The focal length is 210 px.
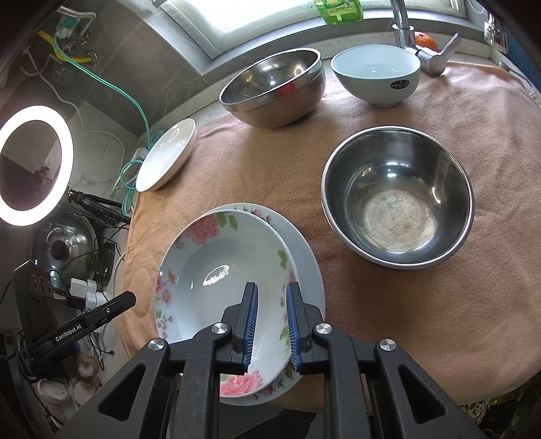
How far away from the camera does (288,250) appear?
155 mm

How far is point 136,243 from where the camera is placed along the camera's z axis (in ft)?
1.127

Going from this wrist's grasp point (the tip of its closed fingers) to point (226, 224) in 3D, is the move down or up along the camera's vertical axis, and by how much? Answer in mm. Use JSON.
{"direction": "up", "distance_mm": 47}

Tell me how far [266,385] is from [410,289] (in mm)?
134

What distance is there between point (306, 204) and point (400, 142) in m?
0.108

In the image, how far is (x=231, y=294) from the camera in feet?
0.672

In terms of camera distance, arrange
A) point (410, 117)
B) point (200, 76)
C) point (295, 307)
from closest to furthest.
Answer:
point (295, 307) → point (410, 117) → point (200, 76)

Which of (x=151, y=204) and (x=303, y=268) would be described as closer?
(x=303, y=268)

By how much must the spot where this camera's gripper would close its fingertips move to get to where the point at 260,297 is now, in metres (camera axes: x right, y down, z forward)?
(-0.011, 0.021, 0.055)

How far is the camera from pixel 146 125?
413 millimetres

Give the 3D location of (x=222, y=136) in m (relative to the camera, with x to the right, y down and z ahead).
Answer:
(-0.081, -0.163, 0.312)

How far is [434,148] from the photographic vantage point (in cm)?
11.2

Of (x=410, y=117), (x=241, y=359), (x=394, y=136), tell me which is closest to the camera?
(x=241, y=359)

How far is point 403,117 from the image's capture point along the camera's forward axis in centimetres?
17.7

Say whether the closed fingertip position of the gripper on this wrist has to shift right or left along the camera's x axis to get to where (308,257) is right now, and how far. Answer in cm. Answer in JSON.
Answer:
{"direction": "right", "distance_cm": 2.7}

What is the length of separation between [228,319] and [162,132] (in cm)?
60.7

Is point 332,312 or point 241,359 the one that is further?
point 332,312

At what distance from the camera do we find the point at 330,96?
0.780 feet

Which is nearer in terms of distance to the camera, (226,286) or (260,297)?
(260,297)

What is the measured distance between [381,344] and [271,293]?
121 millimetres

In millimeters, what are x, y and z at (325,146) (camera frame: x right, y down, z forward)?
(59, -98, 210)

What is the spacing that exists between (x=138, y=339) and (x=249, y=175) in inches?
12.52

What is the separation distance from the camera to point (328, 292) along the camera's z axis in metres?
0.167

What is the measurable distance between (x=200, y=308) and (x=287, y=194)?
0.514ft

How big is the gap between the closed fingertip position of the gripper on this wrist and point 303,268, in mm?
38

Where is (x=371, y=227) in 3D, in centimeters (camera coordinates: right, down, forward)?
(8.2, -0.6, 15.9)

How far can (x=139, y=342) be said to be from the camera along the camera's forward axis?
26.3 cm
